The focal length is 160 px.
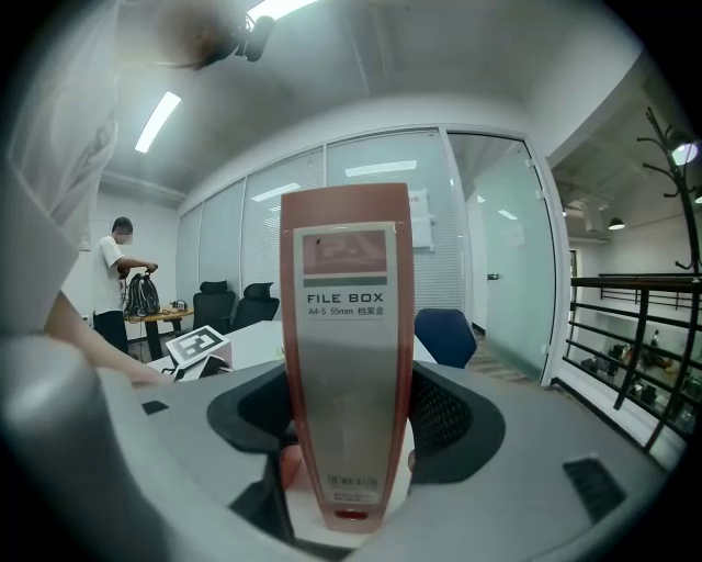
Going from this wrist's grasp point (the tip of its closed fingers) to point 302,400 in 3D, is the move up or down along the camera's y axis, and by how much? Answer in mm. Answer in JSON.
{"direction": "down", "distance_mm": 19}

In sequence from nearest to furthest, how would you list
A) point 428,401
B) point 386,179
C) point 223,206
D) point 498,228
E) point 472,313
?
1. point 428,401
2. point 472,313
3. point 386,179
4. point 498,228
5. point 223,206

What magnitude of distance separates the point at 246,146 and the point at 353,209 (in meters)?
2.887

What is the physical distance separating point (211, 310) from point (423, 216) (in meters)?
2.290

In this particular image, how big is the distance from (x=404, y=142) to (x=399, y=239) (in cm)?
172.8

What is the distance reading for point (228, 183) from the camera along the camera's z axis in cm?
181.8

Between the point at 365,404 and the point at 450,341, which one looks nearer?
the point at 365,404

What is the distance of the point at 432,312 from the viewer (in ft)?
3.306

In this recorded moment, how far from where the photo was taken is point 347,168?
1.350 metres

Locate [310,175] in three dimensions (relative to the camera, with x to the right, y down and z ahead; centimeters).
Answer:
(-37.4, -103.0, 145.7)

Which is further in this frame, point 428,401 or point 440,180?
point 440,180

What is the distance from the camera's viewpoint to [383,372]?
0.079 metres

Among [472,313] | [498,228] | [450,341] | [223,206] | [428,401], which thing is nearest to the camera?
[428,401]

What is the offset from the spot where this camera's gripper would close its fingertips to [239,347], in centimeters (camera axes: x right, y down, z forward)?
(-47.6, 24.8, 51.9)

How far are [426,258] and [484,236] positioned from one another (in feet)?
4.411

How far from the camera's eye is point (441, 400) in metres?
0.067

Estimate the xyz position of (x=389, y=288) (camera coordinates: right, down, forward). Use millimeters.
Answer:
(20, 4, 77)

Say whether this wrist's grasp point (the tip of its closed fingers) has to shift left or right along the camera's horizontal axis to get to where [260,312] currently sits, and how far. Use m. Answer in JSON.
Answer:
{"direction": "left", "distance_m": 0.732}

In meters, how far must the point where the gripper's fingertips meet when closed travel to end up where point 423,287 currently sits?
1.245

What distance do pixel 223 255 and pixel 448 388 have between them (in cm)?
246.2

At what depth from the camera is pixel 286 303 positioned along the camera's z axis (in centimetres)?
8.2

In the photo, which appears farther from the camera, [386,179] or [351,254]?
[386,179]

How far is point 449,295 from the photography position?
1.154m

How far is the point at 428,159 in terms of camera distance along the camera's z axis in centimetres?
114.9

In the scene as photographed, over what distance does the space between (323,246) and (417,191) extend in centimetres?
141.3

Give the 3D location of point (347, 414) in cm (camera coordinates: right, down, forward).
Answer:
(-0.1, 7.9, 8.1)

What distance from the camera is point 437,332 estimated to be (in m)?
0.927
